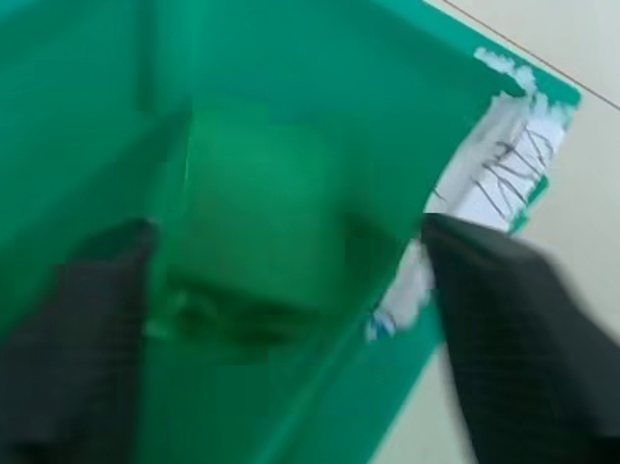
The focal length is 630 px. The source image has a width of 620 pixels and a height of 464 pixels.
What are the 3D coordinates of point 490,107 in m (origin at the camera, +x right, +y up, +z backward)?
(0.045, 0.032, -0.160)

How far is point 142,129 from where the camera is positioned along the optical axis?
20.9 centimetres

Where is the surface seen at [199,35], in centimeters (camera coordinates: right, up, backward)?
(-3.6, 6.4, -19.9)

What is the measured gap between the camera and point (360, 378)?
0.122 metres

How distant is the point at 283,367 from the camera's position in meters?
0.173

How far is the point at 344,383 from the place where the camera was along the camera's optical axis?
121 mm

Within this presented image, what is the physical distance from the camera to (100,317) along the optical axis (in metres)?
0.069

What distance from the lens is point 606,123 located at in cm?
28.8

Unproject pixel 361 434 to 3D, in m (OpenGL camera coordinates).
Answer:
(0.009, -0.037, -0.117)

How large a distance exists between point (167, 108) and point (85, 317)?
156 mm

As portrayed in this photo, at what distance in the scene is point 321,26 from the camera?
0.179 metres

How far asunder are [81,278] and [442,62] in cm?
12.2

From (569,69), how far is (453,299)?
0.248 m

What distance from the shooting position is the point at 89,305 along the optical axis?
2.76 inches

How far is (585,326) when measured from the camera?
0.072 metres
